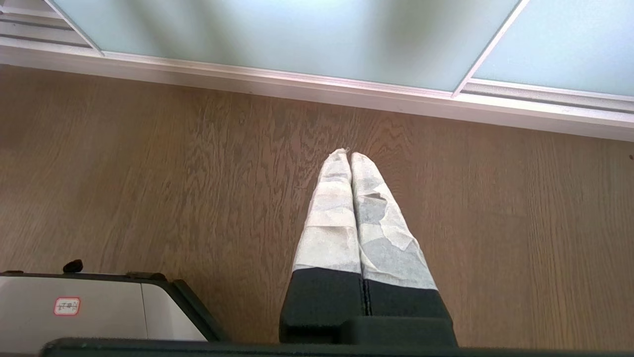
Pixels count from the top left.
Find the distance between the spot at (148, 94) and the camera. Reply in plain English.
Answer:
79.9 cm.
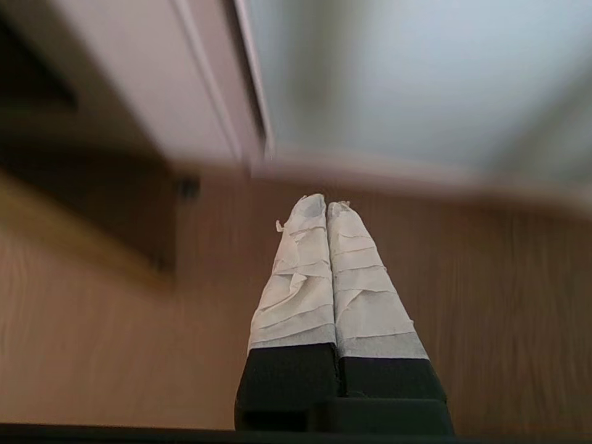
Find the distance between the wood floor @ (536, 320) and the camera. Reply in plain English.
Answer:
78.1 cm.
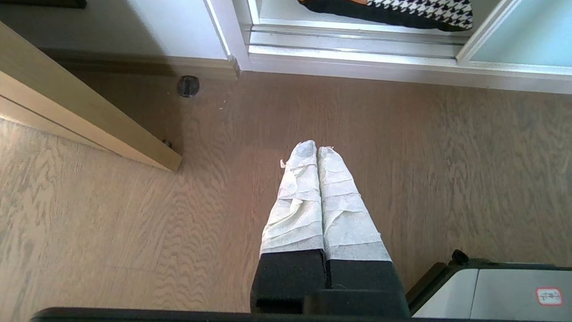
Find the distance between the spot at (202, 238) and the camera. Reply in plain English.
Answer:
70.9 cm.
